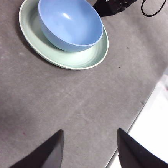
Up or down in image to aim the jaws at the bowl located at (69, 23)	up
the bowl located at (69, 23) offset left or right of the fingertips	2.0 inches to the left
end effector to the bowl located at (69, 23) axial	13.3 inches
